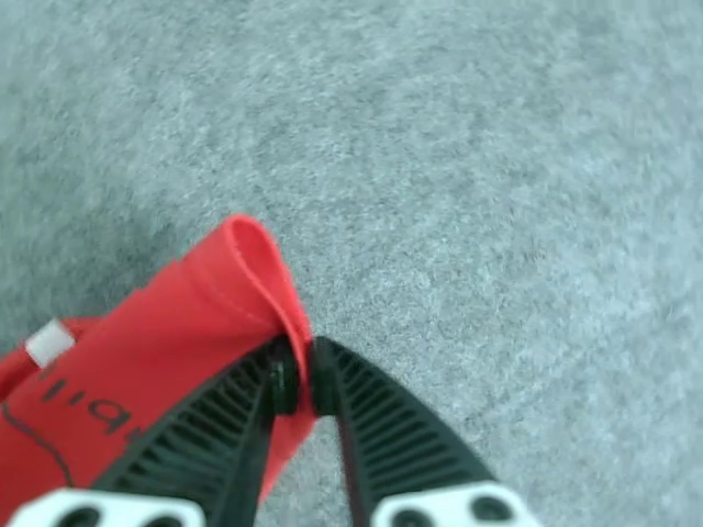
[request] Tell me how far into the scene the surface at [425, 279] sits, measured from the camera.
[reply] About 21.2 centimetres
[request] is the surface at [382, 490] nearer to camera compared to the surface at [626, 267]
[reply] Yes
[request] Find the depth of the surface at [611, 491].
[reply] About 19.8 centimetres
